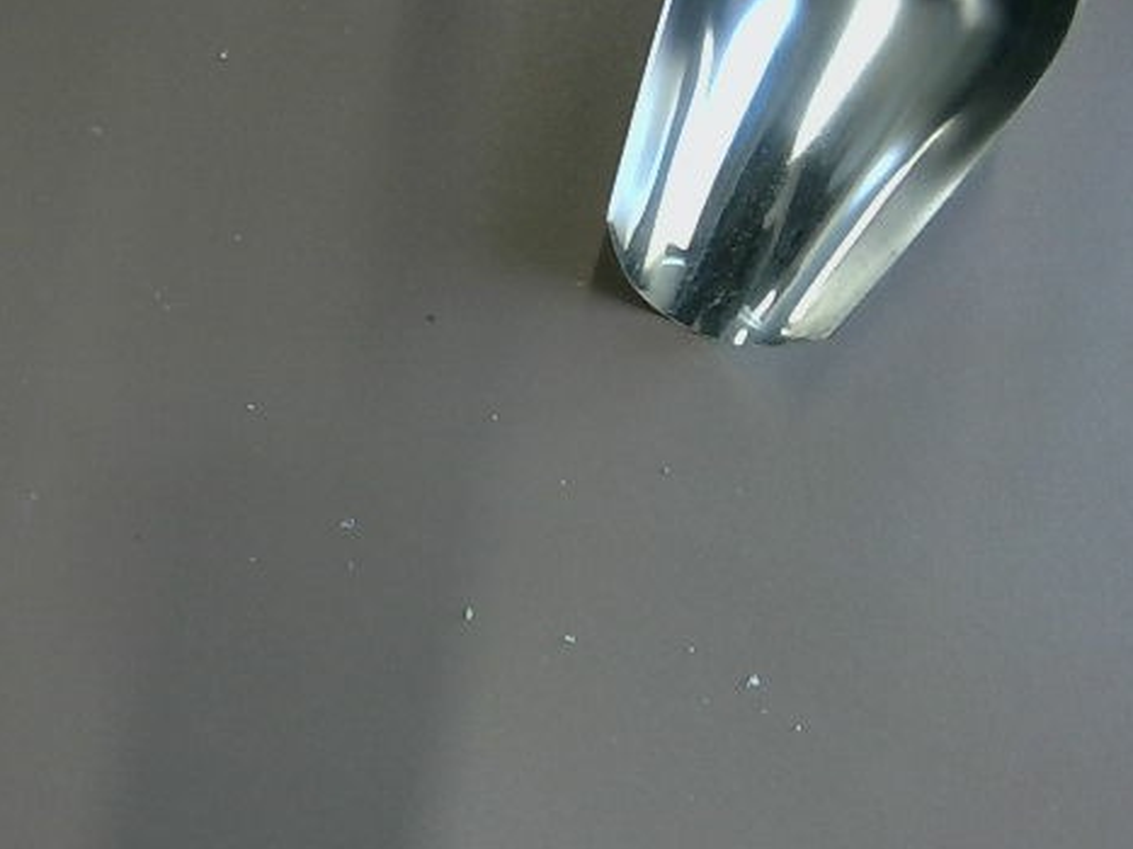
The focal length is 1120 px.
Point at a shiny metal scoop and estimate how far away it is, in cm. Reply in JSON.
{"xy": [843, 71], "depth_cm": 28.9}
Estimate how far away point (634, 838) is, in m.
0.304
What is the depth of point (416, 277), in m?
0.314
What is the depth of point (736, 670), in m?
0.305
